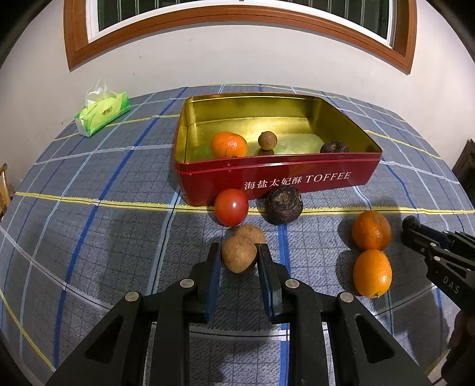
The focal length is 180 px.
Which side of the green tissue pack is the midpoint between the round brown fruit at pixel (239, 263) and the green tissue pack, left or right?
Right
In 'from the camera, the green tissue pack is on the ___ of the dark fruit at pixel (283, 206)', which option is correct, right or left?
Left
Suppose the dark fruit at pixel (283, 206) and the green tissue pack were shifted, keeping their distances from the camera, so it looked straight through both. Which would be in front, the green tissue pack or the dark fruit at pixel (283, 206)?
The dark fruit
